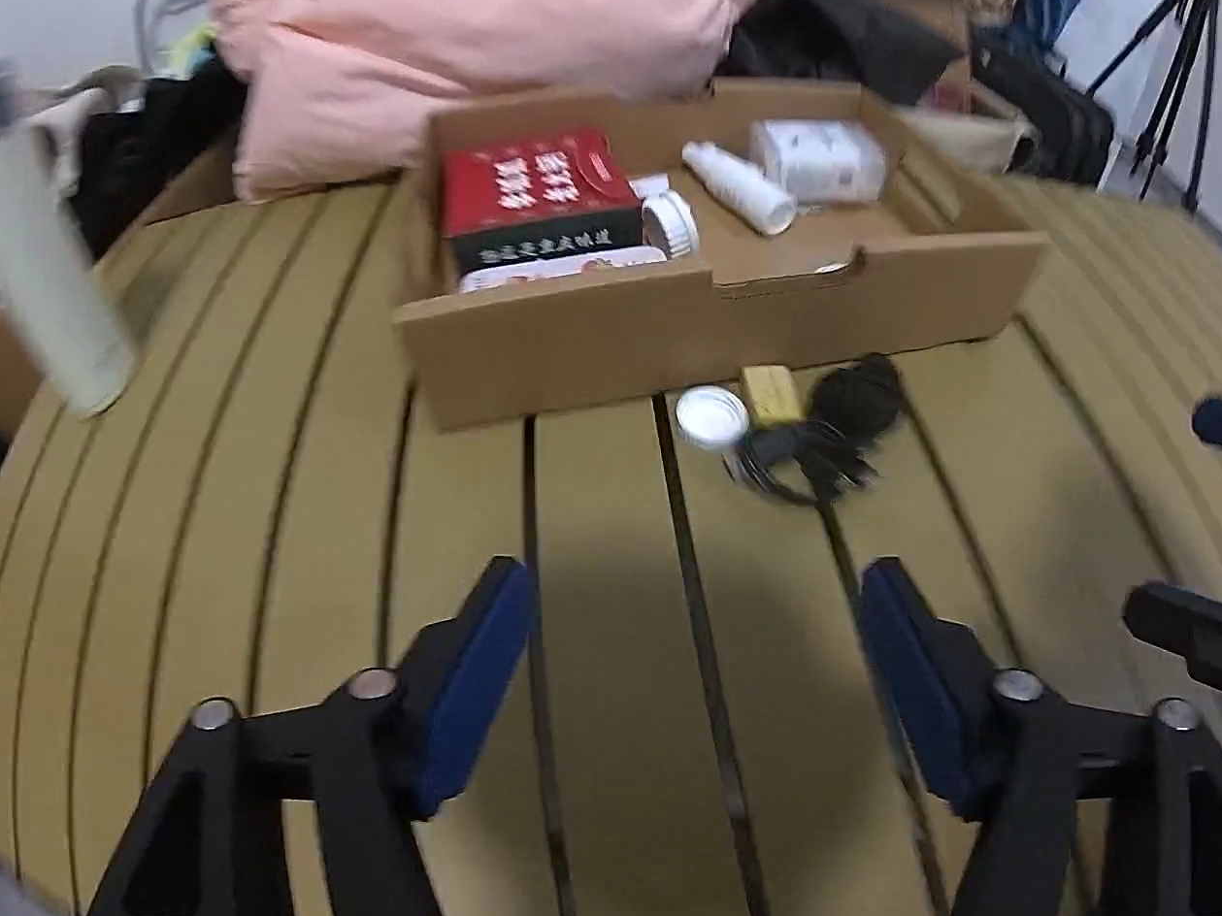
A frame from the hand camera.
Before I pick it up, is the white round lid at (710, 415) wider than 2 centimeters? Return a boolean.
True
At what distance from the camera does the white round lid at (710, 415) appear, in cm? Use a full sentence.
The white round lid at (710, 415) sits 25.3 centimeters from the camera.
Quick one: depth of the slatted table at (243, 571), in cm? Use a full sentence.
The slatted table at (243, 571) has a depth from the camera of 19.2 centimeters.
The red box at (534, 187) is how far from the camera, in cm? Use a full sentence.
The red box at (534, 187) has a depth from the camera of 31.8 centimeters.
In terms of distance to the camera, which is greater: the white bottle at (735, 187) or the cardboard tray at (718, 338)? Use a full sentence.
Between the cardboard tray at (718, 338) and the white bottle at (735, 187), the one that lies farther from the camera is the white bottle.
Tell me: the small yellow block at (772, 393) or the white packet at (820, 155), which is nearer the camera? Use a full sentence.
Of the small yellow block at (772, 393) and the white packet at (820, 155), the one in front from the camera's view is the small yellow block.
